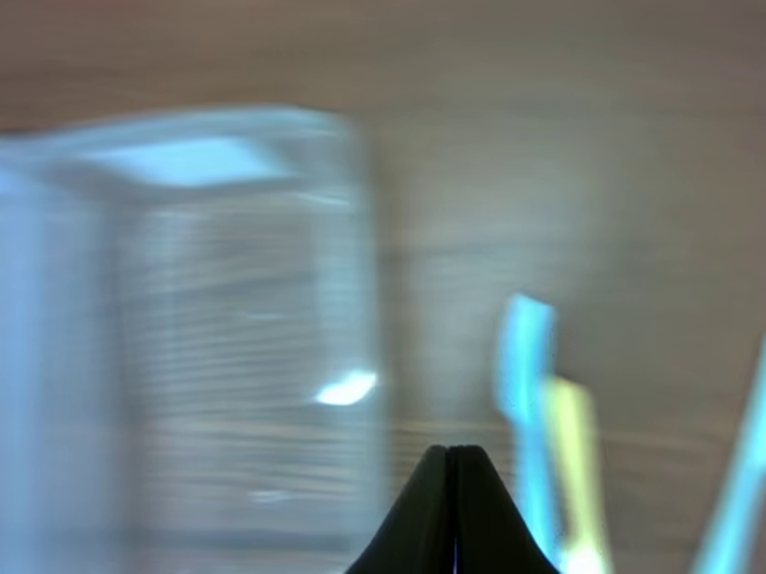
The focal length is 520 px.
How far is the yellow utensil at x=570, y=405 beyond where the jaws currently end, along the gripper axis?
About 19.5 centimetres.
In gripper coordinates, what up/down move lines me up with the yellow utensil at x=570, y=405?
13.5 centimetres down.
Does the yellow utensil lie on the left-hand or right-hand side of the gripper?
Right.
